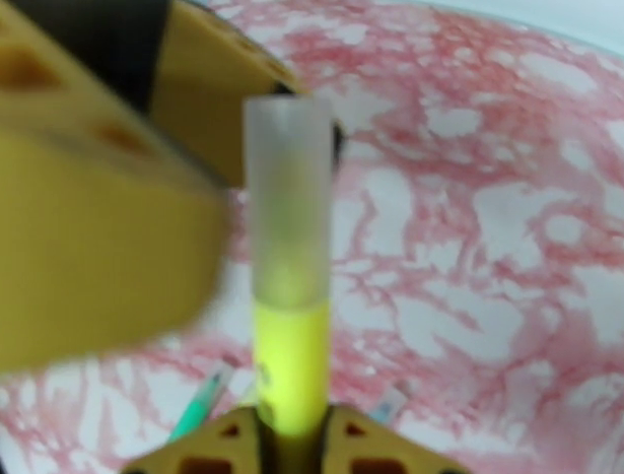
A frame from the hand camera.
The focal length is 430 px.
| point 204,82 depth (from camera) | 0.100m. |
| Euclidean distance point 341,35 to the yellow pen @ 290,366 | 0.454m. |
| depth reading for the yellow pen @ 290,366 | 0.075m. |
| point 171,407 ↔ point 204,82 distance | 0.261m. |
| point 405,246 observed depth | 0.296m. |
| proximity winner point 171,407 vs point 611,406 | Point 611,406. |
| depth to point 341,35 | 0.449m. |
| measured depth of point 566,448 | 0.192m. |
